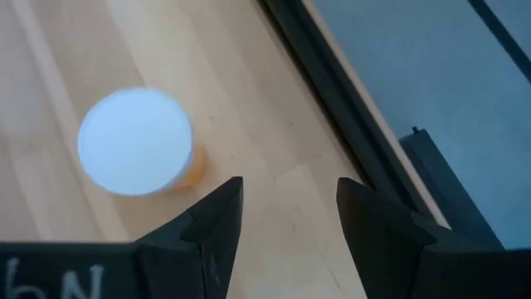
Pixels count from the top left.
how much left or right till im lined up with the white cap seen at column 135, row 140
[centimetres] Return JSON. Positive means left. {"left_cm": 6.4}
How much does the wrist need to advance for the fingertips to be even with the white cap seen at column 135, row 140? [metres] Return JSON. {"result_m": 0.008}
